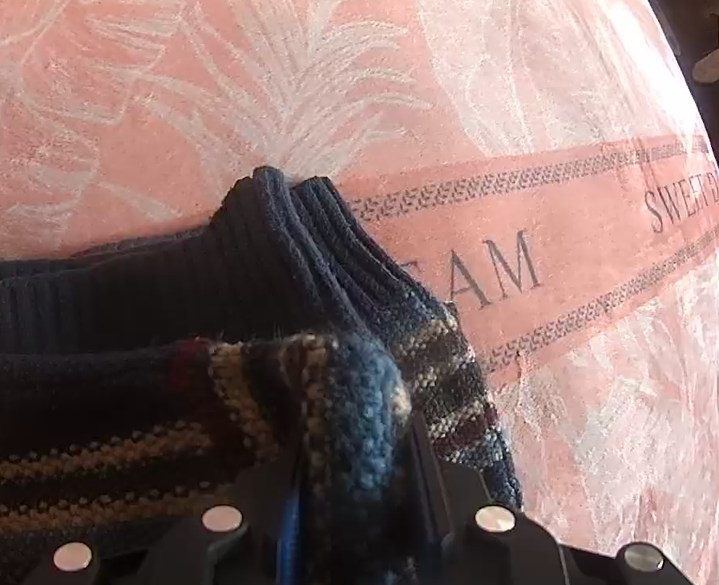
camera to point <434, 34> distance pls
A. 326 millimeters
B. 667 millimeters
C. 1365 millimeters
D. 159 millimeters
A.
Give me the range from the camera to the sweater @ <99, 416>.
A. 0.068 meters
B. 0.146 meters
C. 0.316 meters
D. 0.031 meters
B.
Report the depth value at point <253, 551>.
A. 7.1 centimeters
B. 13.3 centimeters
A.
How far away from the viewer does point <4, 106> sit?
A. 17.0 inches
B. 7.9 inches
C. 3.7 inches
B.
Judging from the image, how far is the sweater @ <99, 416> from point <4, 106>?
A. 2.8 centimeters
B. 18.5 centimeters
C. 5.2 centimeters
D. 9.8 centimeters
B.
